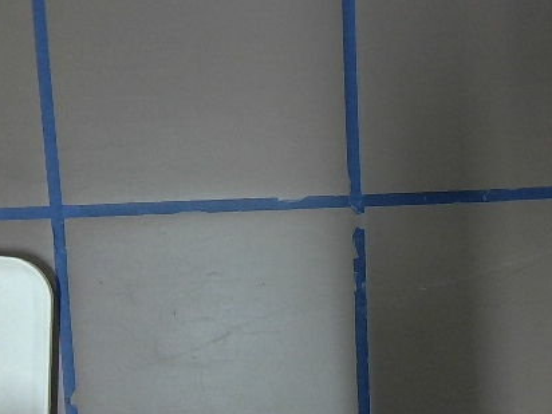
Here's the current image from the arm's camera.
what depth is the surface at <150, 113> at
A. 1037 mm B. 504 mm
B

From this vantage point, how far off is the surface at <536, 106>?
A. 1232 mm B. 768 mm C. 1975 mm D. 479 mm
D

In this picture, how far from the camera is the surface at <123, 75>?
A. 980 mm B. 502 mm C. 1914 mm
B

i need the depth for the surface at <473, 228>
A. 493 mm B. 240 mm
A

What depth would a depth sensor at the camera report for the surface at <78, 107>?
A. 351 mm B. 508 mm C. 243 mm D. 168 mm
B

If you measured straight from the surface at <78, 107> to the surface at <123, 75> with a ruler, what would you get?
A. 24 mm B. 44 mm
B

